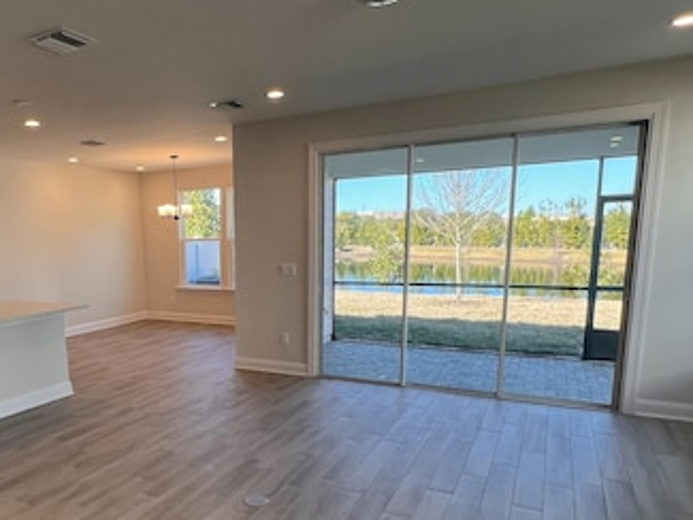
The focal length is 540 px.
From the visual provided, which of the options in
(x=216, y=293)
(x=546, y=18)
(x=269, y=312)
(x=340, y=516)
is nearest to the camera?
(x=340, y=516)

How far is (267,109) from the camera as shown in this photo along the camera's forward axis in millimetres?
5387

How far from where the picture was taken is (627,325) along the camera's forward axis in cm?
498

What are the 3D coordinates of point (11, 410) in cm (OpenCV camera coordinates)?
(-294, 131, 404)

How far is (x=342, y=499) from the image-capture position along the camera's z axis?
302cm

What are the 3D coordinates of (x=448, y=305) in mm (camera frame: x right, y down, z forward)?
(946, 514, 5849)

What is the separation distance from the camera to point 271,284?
19.3ft

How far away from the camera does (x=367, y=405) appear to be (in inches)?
191

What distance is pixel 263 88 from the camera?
458cm

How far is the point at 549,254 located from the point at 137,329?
19.6ft

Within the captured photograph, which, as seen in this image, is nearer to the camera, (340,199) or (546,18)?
(546,18)

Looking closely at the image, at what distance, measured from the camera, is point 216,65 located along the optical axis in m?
3.86

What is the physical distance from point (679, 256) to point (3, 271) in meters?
7.35

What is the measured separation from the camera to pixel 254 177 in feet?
19.4

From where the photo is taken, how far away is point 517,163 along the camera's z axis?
536 cm

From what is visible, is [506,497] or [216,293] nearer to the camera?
[506,497]

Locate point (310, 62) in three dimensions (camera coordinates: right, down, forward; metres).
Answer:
(-0.32, -1.35, 4.04)

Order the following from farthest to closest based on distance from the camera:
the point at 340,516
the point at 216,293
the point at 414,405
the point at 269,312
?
1. the point at 216,293
2. the point at 269,312
3. the point at 414,405
4. the point at 340,516

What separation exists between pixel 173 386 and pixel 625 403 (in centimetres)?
396

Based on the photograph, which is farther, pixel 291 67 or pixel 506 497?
pixel 291 67

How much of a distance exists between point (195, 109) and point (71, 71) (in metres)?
1.52

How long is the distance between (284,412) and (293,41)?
112 inches

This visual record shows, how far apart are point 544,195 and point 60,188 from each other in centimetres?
638
